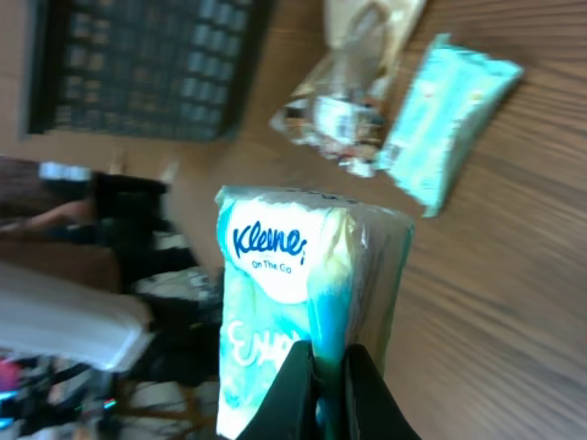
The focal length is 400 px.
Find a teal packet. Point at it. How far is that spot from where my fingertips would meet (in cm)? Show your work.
Where the fingertips would meet: pixel (340, 363), depth ≈ 9.5 cm
Teal packet: pixel (462, 81), depth ≈ 28.5 cm
Ahead = object depth - fingertip depth = 28.5 - 9.5 = 19.0 cm
Right of the fingertips ≈ 8.8 cm
Down from the fingertips ≈ -13.4 cm
Distance = sqrt(ahead^2 + right^2 + down^2) = sqrt(19.0^2 + 8.8^2 + (-13.4)^2) = 24.9 cm
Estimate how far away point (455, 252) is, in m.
0.31
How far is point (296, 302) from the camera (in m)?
0.10
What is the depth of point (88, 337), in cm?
37.6
